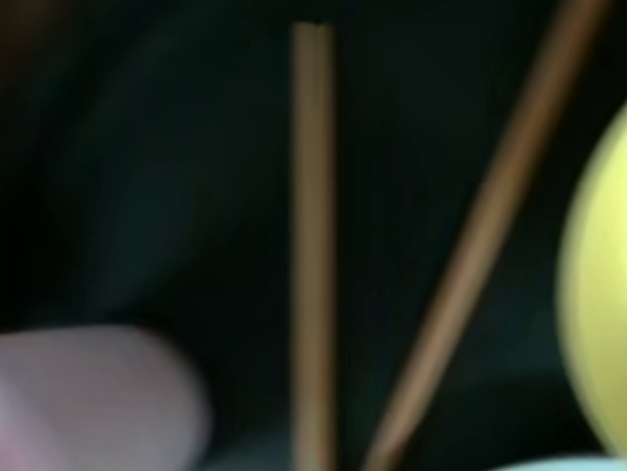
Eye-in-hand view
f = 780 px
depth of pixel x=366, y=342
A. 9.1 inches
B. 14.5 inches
A
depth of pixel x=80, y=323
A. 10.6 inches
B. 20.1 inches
A
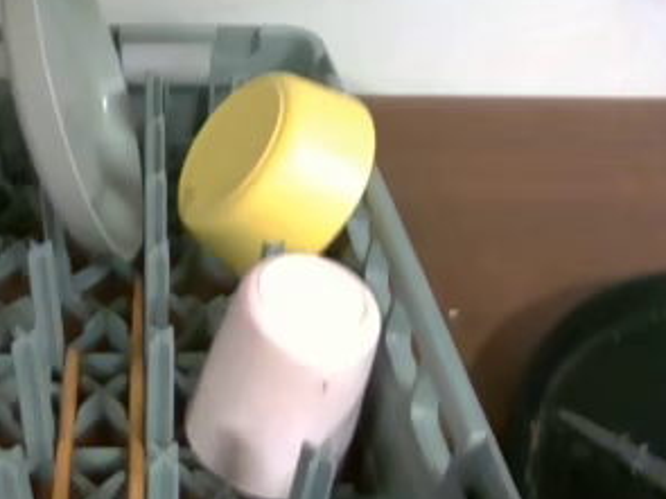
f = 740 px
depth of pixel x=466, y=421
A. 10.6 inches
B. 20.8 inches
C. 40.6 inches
A
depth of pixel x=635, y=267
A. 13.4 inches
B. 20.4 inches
B
